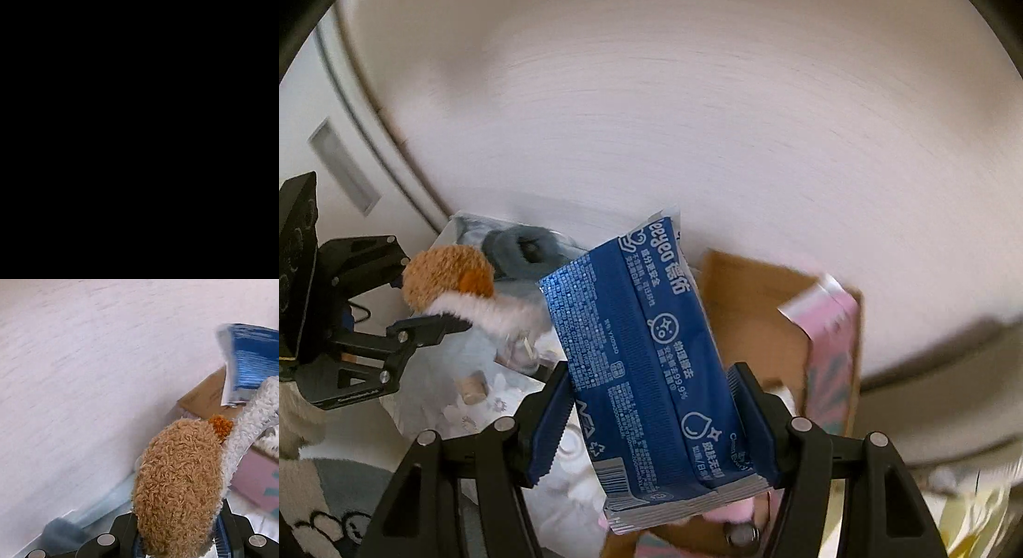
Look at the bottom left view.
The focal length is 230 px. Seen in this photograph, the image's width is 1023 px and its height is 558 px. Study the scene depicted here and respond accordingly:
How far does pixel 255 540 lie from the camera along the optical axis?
0.223 feet

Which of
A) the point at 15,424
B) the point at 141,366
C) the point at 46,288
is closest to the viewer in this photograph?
the point at 46,288

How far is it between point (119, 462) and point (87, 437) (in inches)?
2.99

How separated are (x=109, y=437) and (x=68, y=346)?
0.13m

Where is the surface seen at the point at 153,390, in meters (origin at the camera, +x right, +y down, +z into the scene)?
(0.019, -0.037, 0.310)

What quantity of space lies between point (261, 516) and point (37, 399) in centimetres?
32.1

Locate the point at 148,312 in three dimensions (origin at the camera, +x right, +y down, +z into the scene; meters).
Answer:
(0.007, -0.122, 0.250)

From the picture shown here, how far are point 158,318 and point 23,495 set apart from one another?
25.9 centimetres

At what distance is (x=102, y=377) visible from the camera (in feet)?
0.83

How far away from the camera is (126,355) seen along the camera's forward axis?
0.849 feet

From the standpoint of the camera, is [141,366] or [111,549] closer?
[111,549]

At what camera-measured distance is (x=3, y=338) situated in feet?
0.55

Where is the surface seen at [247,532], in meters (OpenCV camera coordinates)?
(0.040, 0.043, 0.075)

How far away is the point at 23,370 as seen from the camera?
0.635 feet

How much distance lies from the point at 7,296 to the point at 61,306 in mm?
53

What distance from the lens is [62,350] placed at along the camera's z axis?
8.26 inches

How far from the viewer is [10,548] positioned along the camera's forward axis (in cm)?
25.1

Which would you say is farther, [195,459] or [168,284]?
[168,284]

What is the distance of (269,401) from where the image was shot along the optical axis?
0.349 ft

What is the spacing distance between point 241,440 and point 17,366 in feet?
0.62

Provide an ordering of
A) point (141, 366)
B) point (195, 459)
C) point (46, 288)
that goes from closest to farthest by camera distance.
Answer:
point (195, 459) → point (46, 288) → point (141, 366)

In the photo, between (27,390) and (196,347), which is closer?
(27,390)

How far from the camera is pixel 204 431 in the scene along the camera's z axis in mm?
104
